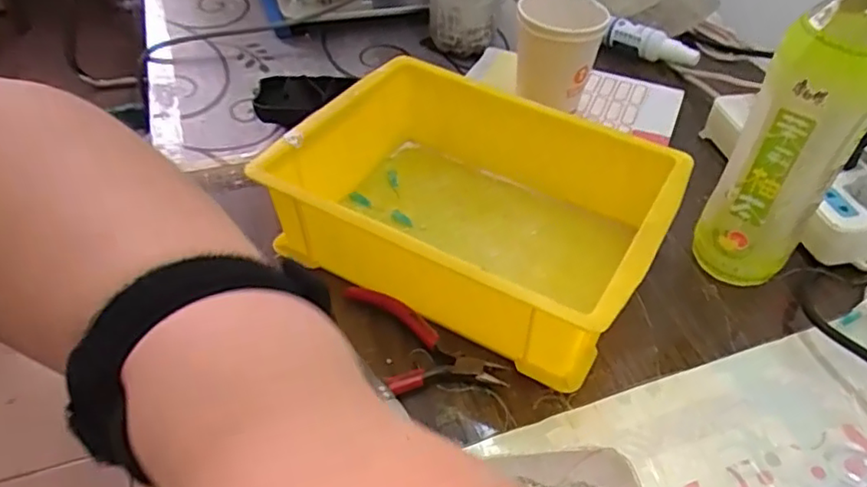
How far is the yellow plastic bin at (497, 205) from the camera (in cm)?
42.1
